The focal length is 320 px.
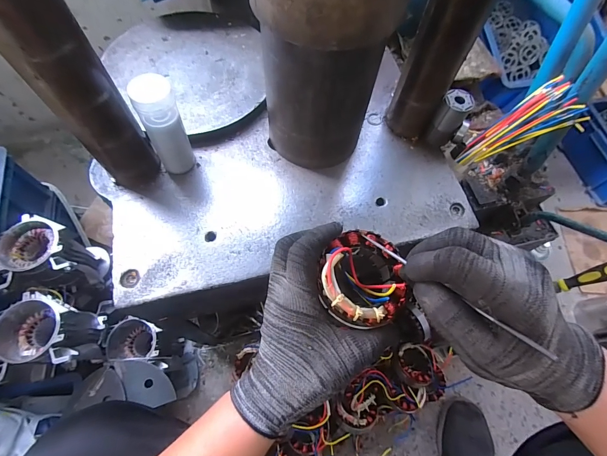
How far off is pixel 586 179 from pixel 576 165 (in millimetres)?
57

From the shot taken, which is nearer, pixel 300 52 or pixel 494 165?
pixel 300 52

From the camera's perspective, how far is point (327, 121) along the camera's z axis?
36.5cm

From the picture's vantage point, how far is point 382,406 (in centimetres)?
63.4

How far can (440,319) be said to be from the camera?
0.217 meters

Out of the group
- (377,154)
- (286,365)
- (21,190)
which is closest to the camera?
(286,365)

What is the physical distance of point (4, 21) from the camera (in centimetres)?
23.0

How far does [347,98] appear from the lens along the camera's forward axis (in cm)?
34.2

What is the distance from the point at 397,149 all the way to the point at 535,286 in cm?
30.6

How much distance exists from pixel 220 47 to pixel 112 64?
0.167m

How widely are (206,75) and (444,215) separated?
1.329 feet

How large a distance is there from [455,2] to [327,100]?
0.512 ft

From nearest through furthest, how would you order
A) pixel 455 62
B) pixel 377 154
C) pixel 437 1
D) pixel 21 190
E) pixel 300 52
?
pixel 300 52 → pixel 437 1 → pixel 455 62 → pixel 377 154 → pixel 21 190

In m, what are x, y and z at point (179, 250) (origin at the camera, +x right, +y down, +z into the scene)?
(-0.151, 0.028, 0.386)

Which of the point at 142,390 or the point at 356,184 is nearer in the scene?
the point at 356,184

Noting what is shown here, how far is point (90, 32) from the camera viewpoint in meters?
0.791

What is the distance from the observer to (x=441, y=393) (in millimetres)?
697

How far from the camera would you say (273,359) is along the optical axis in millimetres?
259

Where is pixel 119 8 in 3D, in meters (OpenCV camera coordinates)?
(-0.443, -0.530, 0.767)

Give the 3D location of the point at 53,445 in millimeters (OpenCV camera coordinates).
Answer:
(-233, 202, 296)

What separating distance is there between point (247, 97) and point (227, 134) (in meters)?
0.062

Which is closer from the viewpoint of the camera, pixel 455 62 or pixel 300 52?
pixel 300 52

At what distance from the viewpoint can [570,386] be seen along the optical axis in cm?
21.8
